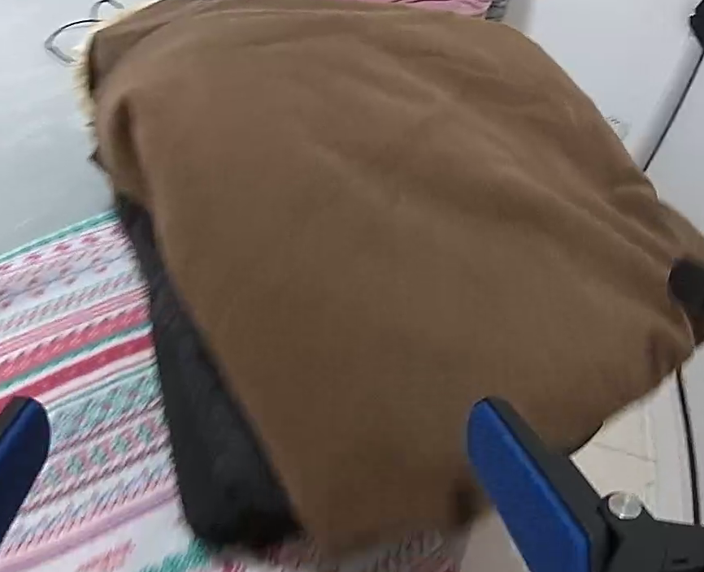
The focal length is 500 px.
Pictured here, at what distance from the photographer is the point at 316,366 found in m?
0.16

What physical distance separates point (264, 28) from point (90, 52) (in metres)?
0.15

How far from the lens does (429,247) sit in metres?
0.18

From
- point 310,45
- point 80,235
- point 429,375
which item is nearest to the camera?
point 429,375

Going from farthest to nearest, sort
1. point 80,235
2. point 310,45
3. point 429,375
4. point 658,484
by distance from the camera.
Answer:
point 658,484
point 80,235
point 310,45
point 429,375

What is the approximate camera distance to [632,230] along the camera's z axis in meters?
0.21

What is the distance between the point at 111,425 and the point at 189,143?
0.20 metres

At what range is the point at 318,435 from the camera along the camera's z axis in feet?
0.53

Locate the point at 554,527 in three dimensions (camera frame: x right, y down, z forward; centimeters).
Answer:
(3.8, 4.3, 7.8)

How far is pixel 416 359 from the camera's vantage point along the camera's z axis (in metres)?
0.16

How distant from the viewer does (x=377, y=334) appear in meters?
0.16

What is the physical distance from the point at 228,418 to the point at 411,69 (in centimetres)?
19.4

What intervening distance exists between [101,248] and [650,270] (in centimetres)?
38.7

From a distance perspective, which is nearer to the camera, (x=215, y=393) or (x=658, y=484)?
(x=215, y=393)

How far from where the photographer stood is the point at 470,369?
155 millimetres

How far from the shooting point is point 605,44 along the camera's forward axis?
4.000ft

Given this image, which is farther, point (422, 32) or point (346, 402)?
point (422, 32)

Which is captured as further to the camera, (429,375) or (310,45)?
(310,45)

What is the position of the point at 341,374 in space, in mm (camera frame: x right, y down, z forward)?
(-3, 29, 161)

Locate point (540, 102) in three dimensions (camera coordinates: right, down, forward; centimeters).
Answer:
(10.8, -9.8, 25.1)

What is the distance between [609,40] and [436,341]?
1.48 m

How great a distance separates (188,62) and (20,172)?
0.34 metres

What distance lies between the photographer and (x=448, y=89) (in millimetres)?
239
